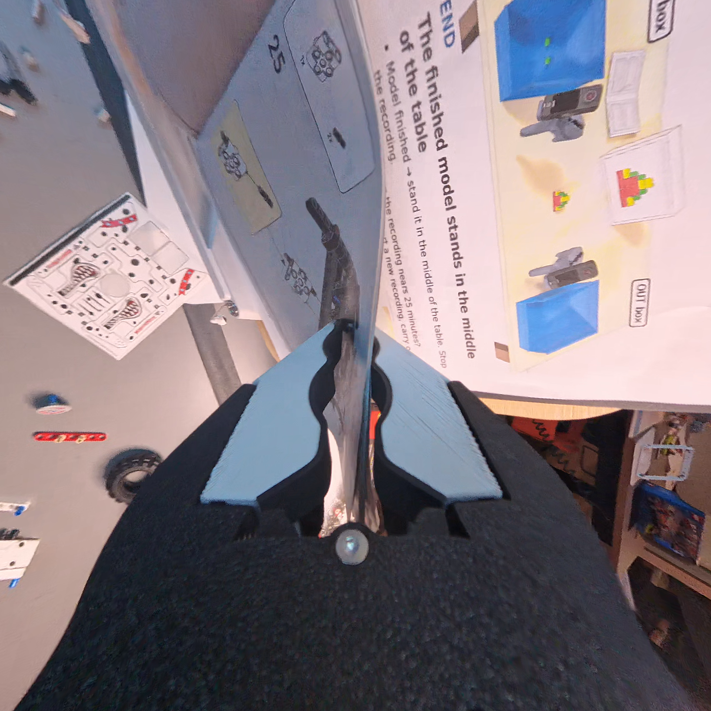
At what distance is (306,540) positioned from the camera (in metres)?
0.053

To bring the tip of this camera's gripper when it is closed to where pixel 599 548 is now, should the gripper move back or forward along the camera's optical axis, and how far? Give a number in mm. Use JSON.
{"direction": "back", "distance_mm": 97}

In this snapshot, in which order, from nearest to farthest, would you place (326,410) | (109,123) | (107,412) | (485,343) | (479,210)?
1. (479,210)
2. (485,343)
3. (326,410)
4. (109,123)
5. (107,412)

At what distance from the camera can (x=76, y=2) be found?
25.3 cm

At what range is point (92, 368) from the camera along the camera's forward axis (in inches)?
12.09

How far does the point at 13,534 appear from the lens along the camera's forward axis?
0.302 m

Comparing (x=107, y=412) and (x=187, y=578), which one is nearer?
(x=187, y=578)

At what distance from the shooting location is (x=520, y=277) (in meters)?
0.110

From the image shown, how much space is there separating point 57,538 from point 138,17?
456 millimetres

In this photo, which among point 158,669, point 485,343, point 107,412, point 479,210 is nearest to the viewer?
point 158,669

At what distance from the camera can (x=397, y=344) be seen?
0.116m

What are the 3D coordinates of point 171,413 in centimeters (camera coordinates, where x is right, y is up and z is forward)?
(-21.6, -6.8, 35.0)

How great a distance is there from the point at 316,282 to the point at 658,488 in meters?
1.823

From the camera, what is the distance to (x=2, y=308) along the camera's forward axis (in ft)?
0.881

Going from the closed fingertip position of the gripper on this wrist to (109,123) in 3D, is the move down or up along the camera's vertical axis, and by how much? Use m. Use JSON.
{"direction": "up", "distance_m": 0.201}

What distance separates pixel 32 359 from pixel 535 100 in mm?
419

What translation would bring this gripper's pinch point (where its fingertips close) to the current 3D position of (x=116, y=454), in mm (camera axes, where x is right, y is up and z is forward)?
(-266, -125, 179)

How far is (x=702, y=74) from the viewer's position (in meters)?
0.072

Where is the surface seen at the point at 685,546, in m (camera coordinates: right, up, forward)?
(1.360, -0.785, 1.229)

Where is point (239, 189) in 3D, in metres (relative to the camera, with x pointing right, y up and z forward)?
(-0.063, 0.090, 0.162)

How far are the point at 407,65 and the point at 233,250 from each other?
136 millimetres

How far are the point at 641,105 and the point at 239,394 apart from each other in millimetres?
135

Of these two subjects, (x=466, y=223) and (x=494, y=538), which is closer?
(x=494, y=538)

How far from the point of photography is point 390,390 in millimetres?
94

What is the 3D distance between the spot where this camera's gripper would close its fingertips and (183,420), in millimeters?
304

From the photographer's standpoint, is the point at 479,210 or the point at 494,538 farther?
the point at 479,210

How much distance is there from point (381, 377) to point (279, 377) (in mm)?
34
